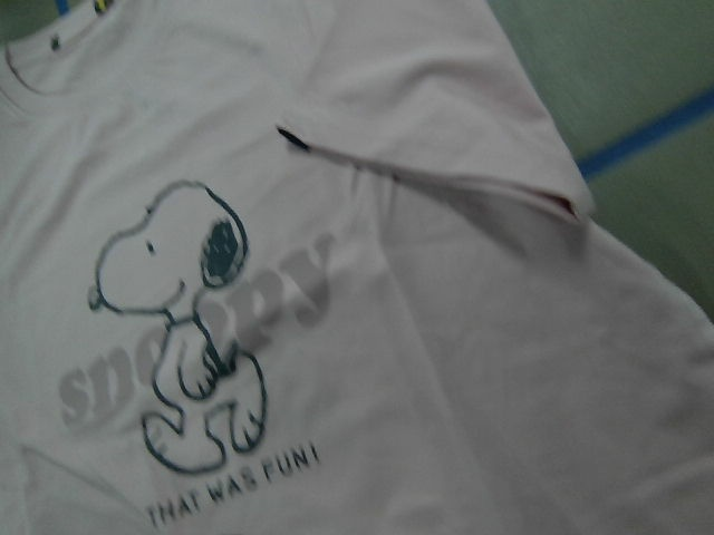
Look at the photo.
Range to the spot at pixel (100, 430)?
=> It's 314 mm away.
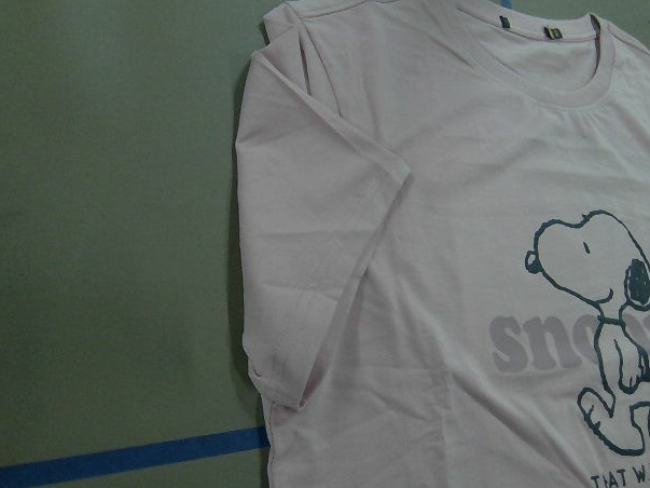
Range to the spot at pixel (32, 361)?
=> It's 227 mm away.
